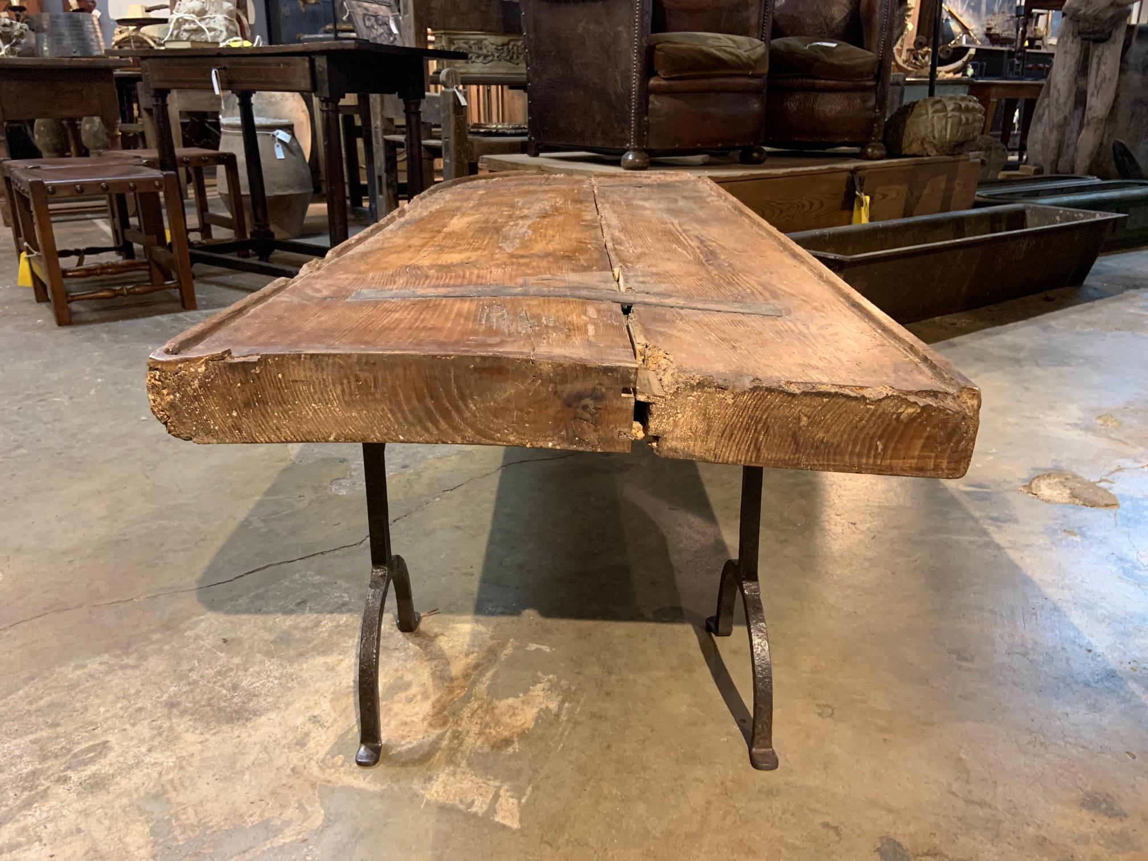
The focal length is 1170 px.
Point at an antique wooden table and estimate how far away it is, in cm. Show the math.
Pixel: (573, 361)
Edges: (154, 355), (975, 389)
Apparent size = sqrt((975 - 154)^2 + (389 - 355)^2) = 822 px
Physical size ≈ 76.0 cm
Distance = focal length * physical size / apparent size = 1170 * 76.0 / 822 = 108.2 cm
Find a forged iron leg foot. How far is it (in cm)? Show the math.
Pixel: (376, 604)
Edges: (371, 765), (382, 443)
Apparent size = sqrt((382 - 371)^2 + (765 - 443)^2) = 322 px
Physical size ≈ 36.3 cm
Distance = focal length * physical size / apparent size = 1170 * 36.3 / 322 = 131.9 cm
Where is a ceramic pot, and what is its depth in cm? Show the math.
Pixel: (274, 175)
Edges: (238, 117), (300, 233)
Apparent size = sqrt((300 - 238)^2 + (233 - 117)^2) = 132 px
Physical size ≈ 39.8 cm
Distance = focal length * physical size / apparent size = 1170 * 39.8 / 132 = 352.8 cm
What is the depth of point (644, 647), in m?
1.417
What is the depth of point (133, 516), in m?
1.663
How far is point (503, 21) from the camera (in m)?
4.032
